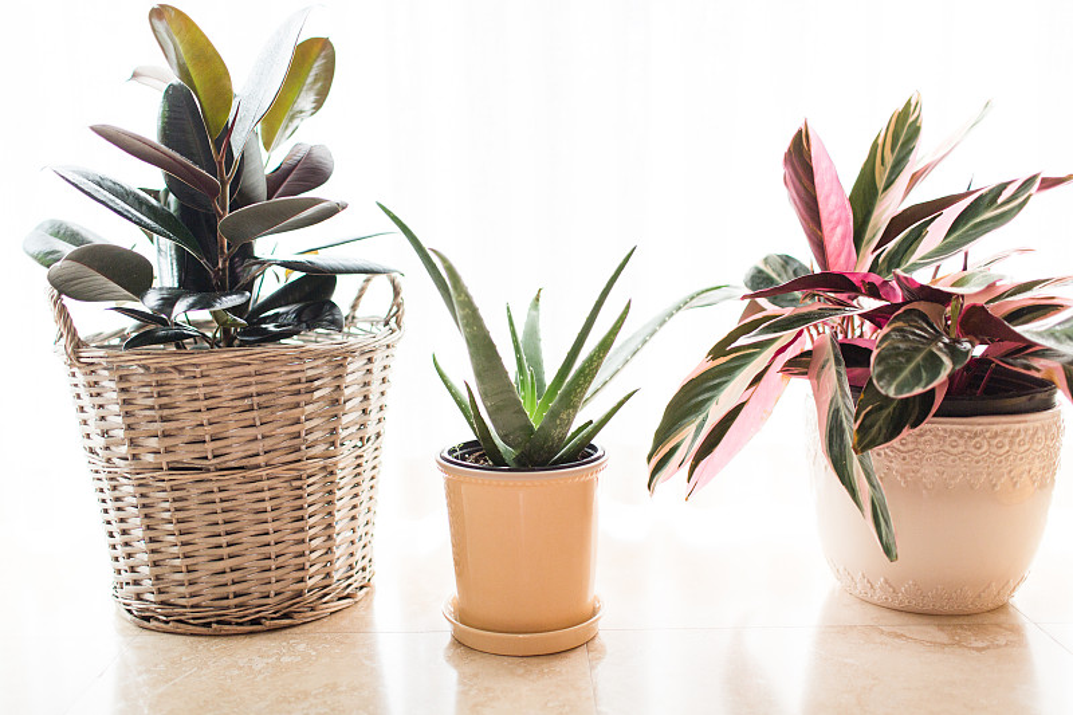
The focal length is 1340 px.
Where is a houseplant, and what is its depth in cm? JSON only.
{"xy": [530, 472], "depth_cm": 100.7}
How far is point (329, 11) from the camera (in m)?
1.379
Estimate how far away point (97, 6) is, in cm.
138.9
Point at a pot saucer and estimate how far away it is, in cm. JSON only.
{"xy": [522, 639], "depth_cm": 103.6}
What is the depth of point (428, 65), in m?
1.378
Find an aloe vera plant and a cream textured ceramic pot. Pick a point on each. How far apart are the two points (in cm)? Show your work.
Aloe vera plant: pixel (535, 391), depth ≈ 109.3 cm
Cream textured ceramic pot: pixel (947, 513), depth ≈ 105.5 cm
Gap across the image ≈ 33.7 cm
Depth gap = 109.3 − 105.5 = 3.8 cm
Distance = √(gap across the image² + depth gap²) = √(33.7² + 3.8²) = 33.9 cm
